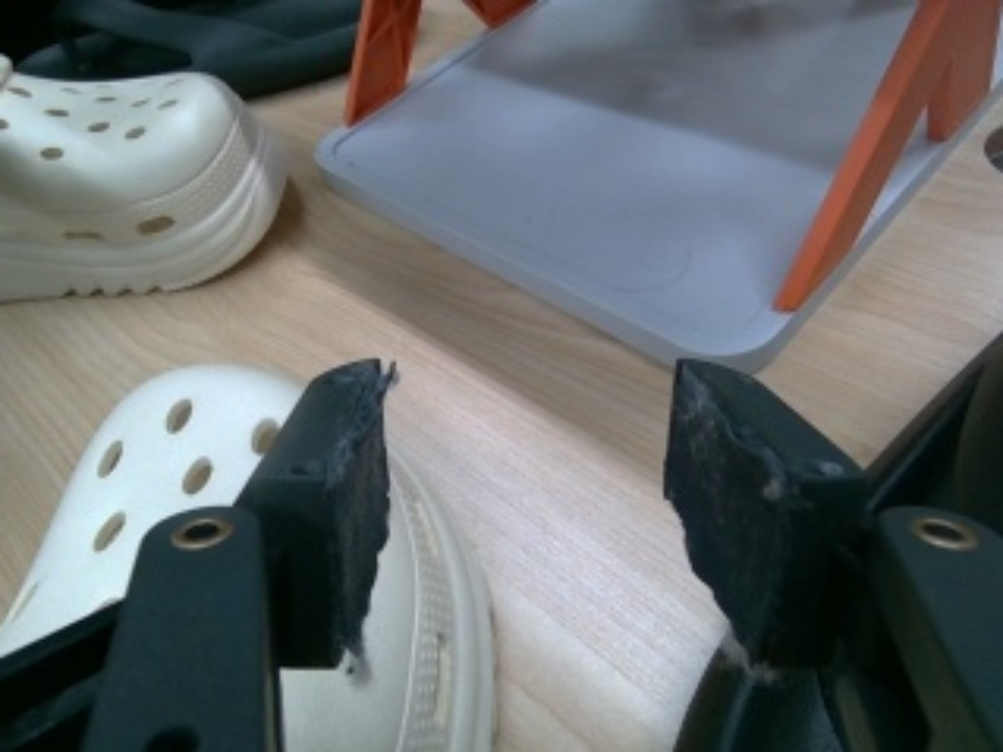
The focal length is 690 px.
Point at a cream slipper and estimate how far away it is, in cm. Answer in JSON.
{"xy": [42, 187], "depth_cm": 27.8}
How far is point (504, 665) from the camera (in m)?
0.179
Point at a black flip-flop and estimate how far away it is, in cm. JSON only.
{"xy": [271, 45], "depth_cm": 39.4}
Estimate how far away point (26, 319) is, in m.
0.320
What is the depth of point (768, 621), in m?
0.076
